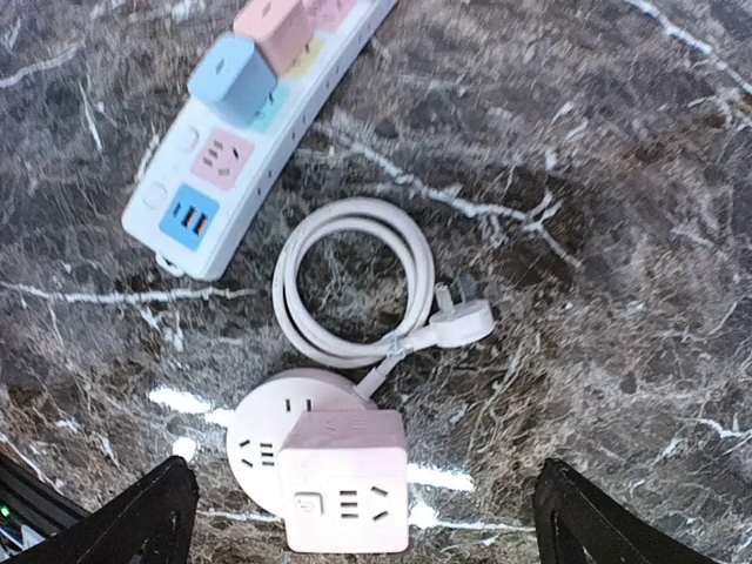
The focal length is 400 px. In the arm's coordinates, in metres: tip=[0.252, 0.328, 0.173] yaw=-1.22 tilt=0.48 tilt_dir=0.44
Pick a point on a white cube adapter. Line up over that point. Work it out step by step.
White cube adapter: at (343, 458)
Spot straight below the gripper: (379, 377)
Offset right in the image ≈ -0.015 m
Offset up in the image ≈ -0.023 m
Image right, in the arm's axes = (cos(yaw), sin(yaw)) = (cos(-1.22), sin(-1.22)) = (0.344, -0.939)
Image up, in the arm's axes = (-sin(yaw), cos(yaw)) = (0.939, 0.344)
Move = offset right · image right + offset up · image up = -0.015 · (0.344, -0.939) + (-0.023) · (0.939, 0.344) = (-0.027, 0.006) m
New position = tip + move = (0.252, 0.328) + (-0.027, 0.006) = (0.225, 0.334) m
Length of the move = √((-0.027)² + 0.006²) = 0.028 m
Already lined up (within 0.02 m)? 0.028 ≥ 0.02, so no
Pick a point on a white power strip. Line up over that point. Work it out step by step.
White power strip: at (228, 200)
Spot straight below the gripper: (379, 377)
Offset right in the image ≈ -0.090 m
Offset up in the image ≈ 0.106 m
Image right, in the arm's axes = (cos(yaw), sin(yaw)) = (cos(-1.22), sin(-1.22)) = (0.344, -0.939)
Image up, in the arm's axes = (-sin(yaw), cos(yaw)) = (0.939, 0.344)
Move = offset right · image right + offset up · image up = -0.090 · (0.344, -0.939) + 0.106 · (0.939, 0.344) = (0.069, 0.121) m
New position = tip + move = (0.252, 0.328) + (0.069, 0.121) = (0.321, 0.449) m
Length of the move = √(0.069² + 0.121²) = 0.139 m
Already lined up (within 0.02 m)? 0.139 ≥ 0.02, so no
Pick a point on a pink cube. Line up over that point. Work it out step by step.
Pink cube: at (280, 26)
Spot straight below the gripper: (379, 377)
Offset right in the image ≈ -0.052 m
Offset up in the image ≈ 0.198 m
Image right, in the arm's axes = (cos(yaw), sin(yaw)) = (cos(-1.22), sin(-1.22)) = (0.344, -0.939)
Image up, in the arm's axes = (-sin(yaw), cos(yaw)) = (0.939, 0.344)
Move = offset right · image right + offset up · image up = -0.052 · (0.344, -0.939) + 0.198 · (0.939, 0.344) = (0.168, 0.117) m
New position = tip + move = (0.252, 0.328) + (0.168, 0.117) = (0.420, 0.445) m
Length of the move = √(0.168² + 0.117²) = 0.205 m
Already lined up (within 0.02 m)? 0.205 ≥ 0.02, so no
